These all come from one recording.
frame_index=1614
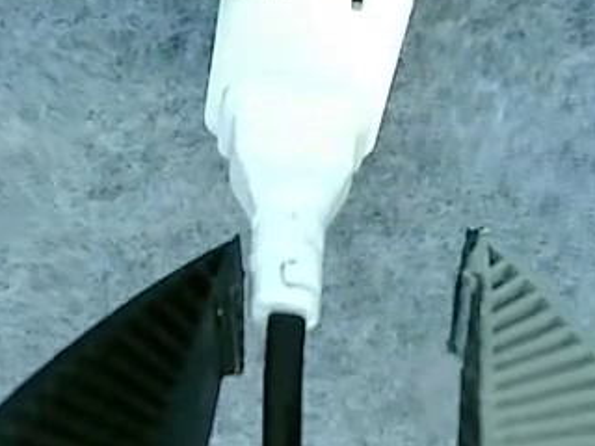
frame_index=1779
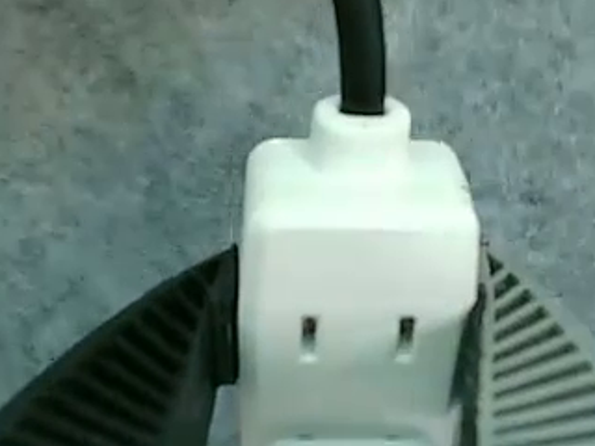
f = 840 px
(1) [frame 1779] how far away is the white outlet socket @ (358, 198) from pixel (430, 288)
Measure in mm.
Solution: 15 millimetres
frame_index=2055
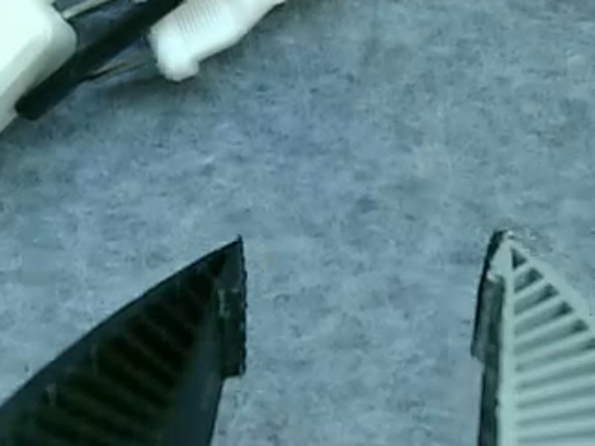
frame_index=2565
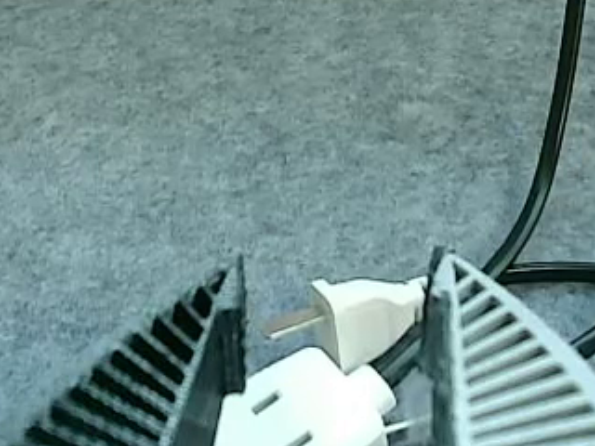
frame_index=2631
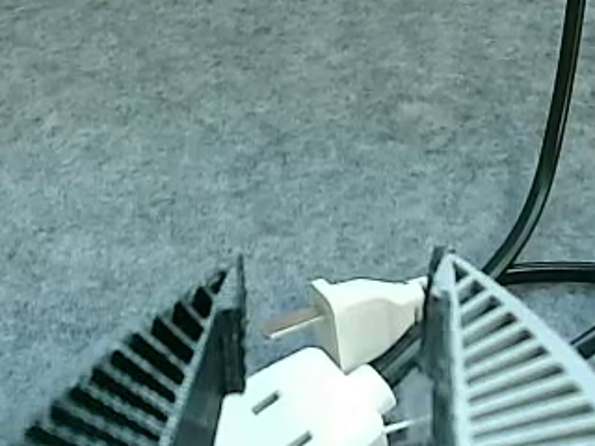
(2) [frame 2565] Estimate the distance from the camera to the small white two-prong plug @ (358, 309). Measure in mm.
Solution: 197 millimetres
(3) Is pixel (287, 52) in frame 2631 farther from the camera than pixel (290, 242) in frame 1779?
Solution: Yes
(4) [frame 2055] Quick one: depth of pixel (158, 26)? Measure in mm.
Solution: 151 millimetres
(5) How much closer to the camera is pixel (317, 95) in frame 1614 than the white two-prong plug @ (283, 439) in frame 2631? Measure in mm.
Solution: 50 millimetres
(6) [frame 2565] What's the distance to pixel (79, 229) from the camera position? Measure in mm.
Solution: 248 millimetres
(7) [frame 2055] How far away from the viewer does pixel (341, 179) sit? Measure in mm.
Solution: 168 millimetres
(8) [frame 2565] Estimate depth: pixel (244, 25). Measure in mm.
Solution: 309 millimetres
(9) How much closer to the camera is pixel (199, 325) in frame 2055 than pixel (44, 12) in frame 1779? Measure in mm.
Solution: 71 millimetres
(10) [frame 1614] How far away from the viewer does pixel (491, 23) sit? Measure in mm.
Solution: 150 millimetres
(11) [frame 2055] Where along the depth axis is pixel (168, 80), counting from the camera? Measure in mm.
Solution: 166 millimetres
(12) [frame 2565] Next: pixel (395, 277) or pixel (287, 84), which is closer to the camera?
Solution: Pixel (395, 277)
